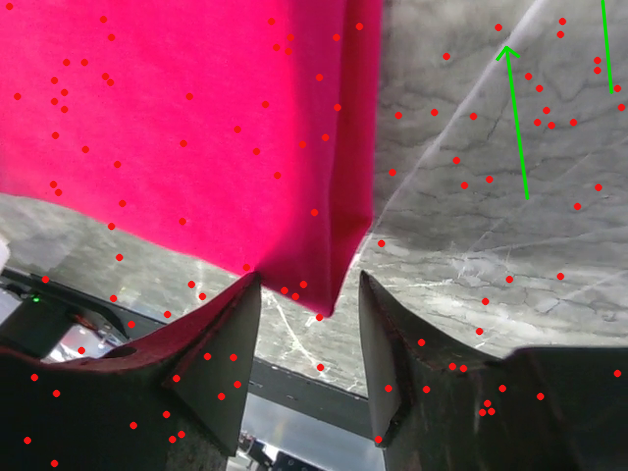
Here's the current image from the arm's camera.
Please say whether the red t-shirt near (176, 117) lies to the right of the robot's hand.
no
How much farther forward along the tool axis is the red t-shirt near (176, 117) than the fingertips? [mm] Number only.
38
